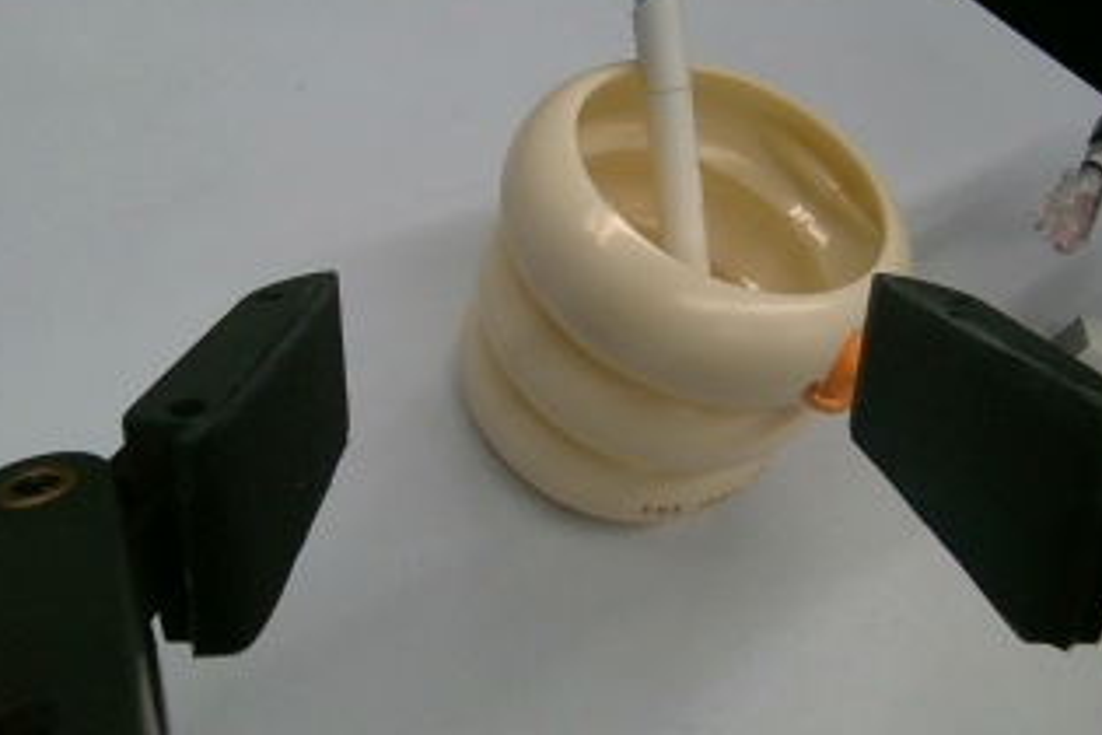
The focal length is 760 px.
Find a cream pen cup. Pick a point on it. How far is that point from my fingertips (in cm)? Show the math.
Where the fingertips would meet: pixel (616, 329), depth: about 11.2 cm
Cream pen cup: pixel (645, 358), depth: about 16.0 cm
Forward = object depth - fingertip depth = 16.0 - 11.2 = 4.8 cm
Right of the fingertips: about 1.0 cm
Down from the fingertips: about 0.7 cm
Straight-line distance = sqrt(forward^2 + right^2 + down^2) = sqrt(4.8^2 + 1.0^2 + 0.7^2) = 5.0 cm
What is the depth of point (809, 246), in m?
0.219
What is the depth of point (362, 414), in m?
0.225
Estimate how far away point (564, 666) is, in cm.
19.6
